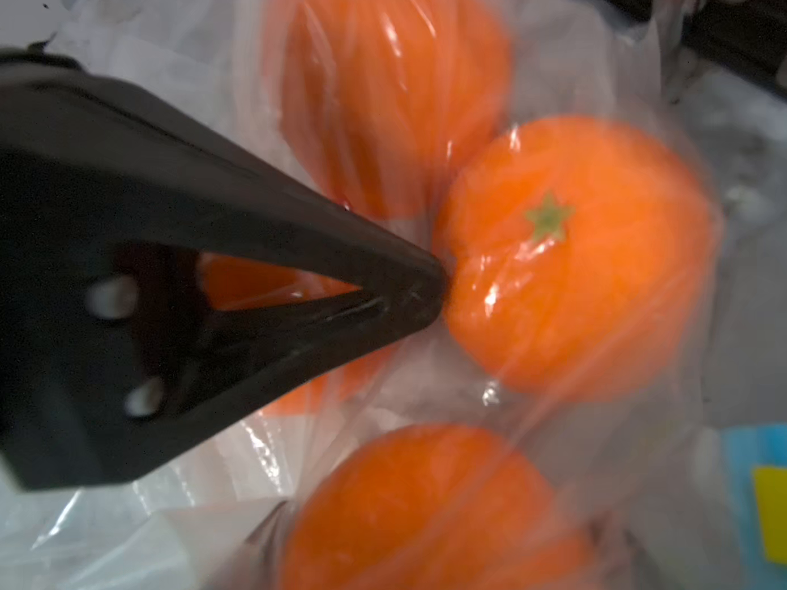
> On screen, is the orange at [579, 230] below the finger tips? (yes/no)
no
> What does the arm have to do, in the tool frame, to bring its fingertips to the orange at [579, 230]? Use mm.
32 millimeters right, then 62 millimeters up, then 26 millimeters forward
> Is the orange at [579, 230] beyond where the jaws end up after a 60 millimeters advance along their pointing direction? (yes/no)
no
